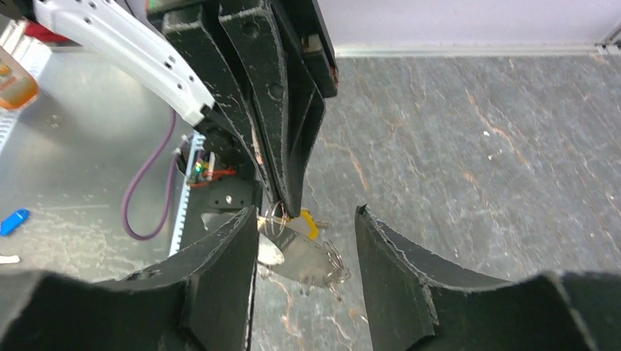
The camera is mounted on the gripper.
Pixel column 572, row 171 from pixel column 199, row 29, distance (millimeters)? Answer: 615
Pixel column 522, row 193 from pixel column 485, row 46, distance (millimeters)? Answer: 334
Pixel column 588, row 127 from pixel column 59, row 159, distance (millimeters)? Answer: 915
Quick one: depth of pixel column 588, row 127 (millimeters)? Answer: 563
Find the distance between pixel column 59, row 159 and the camera. (Unit: millimeters) Answer: 552
Estimate depth: pixel column 572, row 171. (Unit: millimeters) Answer: 525
In this image, is pixel column 389, row 165 over 1000 mm away from the camera? Answer: No.
